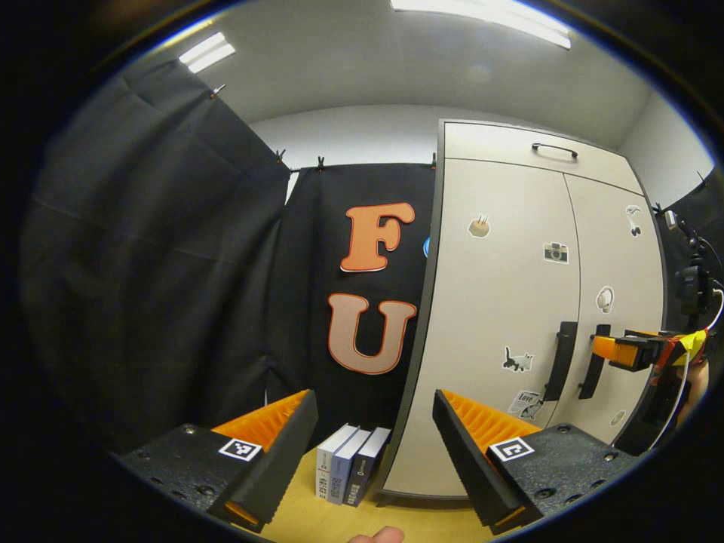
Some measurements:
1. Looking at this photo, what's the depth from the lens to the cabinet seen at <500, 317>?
31.8 cm.
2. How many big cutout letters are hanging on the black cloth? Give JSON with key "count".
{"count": 2}
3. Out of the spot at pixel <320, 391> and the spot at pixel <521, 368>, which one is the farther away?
The spot at pixel <320, 391>.
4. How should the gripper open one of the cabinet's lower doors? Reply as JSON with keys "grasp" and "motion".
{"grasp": "close the jaws around the dark vertical handle", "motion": "pull gently outward, following the arc of the hinged door"}
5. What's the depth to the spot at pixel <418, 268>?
83.5 cm.
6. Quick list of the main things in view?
cabinet, stickers, letter cutouts, books, black curtains, ceiling lights, gripper jaws
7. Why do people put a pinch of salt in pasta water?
It seasons the pasta as it cooks.
